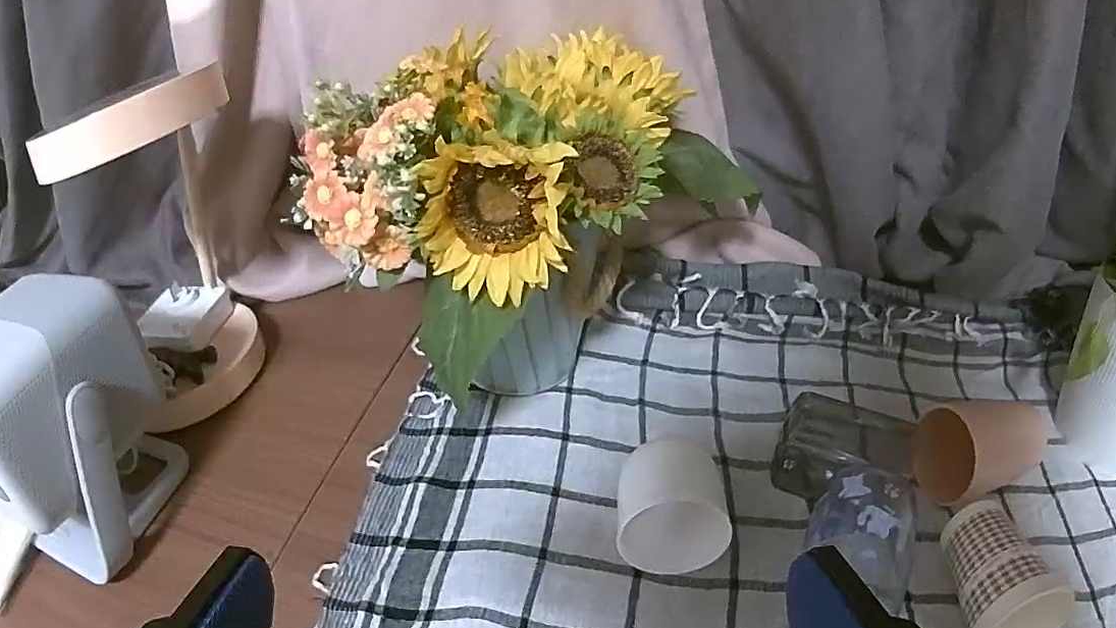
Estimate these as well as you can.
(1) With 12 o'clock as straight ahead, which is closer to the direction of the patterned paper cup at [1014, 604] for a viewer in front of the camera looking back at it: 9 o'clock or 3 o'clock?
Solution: 9 o'clock
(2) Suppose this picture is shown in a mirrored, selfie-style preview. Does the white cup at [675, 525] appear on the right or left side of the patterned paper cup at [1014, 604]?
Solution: right
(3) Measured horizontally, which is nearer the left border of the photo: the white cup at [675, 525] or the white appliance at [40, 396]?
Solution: the white appliance
